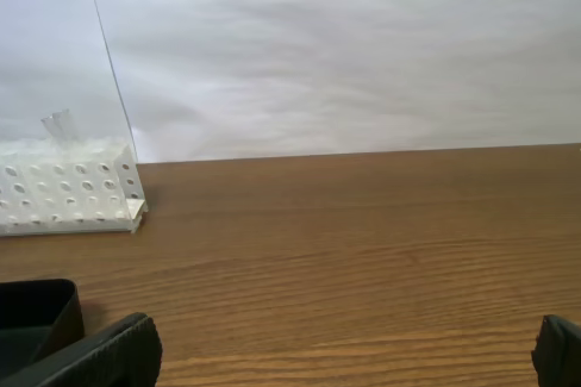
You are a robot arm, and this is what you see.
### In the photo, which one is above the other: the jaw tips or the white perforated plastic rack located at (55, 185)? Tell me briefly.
The white perforated plastic rack located at (55, 185) appears above the jaw tips in the photo.

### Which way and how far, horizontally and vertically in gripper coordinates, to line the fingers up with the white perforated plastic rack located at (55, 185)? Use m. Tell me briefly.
Go 0.313 meters left and 0.089 meters down.

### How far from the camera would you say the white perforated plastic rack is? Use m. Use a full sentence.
The camera is 0.408 meters from the white perforated plastic rack.

